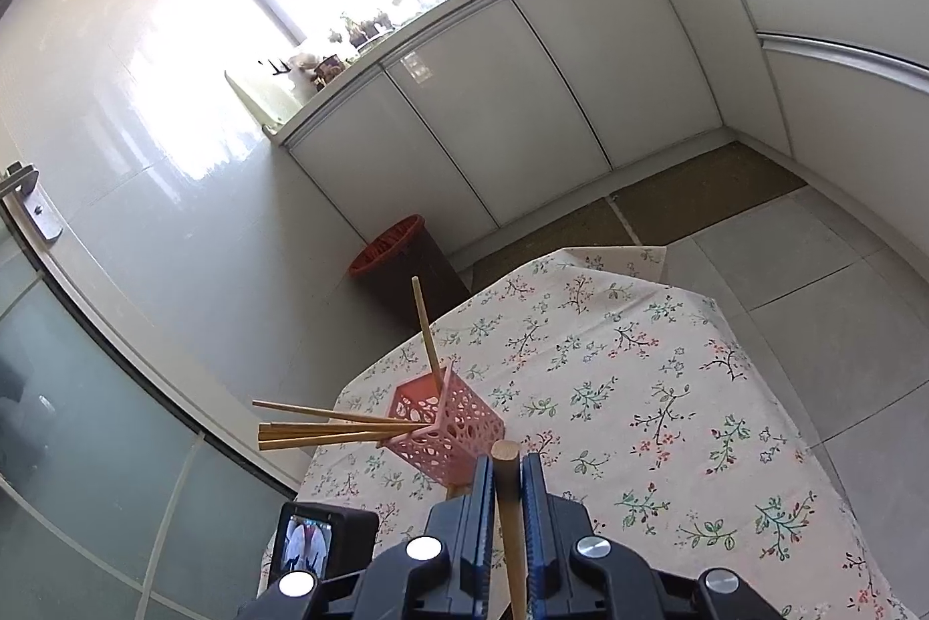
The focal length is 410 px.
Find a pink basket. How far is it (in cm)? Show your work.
Pixel: (464, 428)
Edge pixels: (412, 464), (467, 386)
Size in the image = √((467 - 412)² + (464 - 386)²) = 95 px
True size ≈ 9.3 cm
Distance = focal length × true size / size in the image = 410 × 9.3 / 95 = 40.1 cm
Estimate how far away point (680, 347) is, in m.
0.374
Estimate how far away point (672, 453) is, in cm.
31.1
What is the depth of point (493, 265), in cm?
129.6
